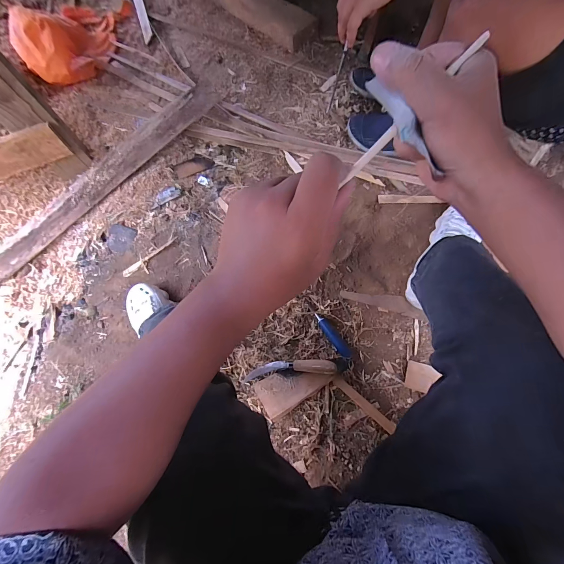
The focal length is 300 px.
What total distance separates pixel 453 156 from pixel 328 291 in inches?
21.30

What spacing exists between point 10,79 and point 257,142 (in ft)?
2.045

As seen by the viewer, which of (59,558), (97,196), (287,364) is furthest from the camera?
(97,196)

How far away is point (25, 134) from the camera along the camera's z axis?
0.861m

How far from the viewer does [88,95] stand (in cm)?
110.0

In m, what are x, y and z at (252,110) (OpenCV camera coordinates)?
(-0.098, -0.575, 1.038)

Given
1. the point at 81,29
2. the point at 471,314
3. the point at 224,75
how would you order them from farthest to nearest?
the point at 81,29 > the point at 224,75 > the point at 471,314

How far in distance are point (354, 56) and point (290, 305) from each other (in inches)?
32.21

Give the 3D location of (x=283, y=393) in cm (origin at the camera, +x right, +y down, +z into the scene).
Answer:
(0.4, 24.3, 63.9)

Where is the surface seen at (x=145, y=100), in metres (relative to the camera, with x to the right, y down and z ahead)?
(-0.476, -0.631, 1.082)

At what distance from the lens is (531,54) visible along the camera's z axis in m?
0.486

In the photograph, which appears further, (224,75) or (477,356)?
(224,75)

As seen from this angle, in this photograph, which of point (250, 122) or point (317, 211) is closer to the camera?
point (317, 211)

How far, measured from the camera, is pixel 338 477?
0.568 meters

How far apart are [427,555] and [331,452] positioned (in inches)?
14.84

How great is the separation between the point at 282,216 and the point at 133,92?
4.036 ft

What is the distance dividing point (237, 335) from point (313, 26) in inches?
52.36

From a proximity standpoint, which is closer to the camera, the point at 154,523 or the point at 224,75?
the point at 154,523

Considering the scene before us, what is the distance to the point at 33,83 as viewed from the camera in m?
1.075

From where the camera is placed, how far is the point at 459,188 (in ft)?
0.804

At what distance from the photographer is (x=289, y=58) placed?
3.622ft

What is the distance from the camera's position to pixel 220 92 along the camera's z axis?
42.30 inches

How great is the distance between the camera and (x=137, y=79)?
3.751ft
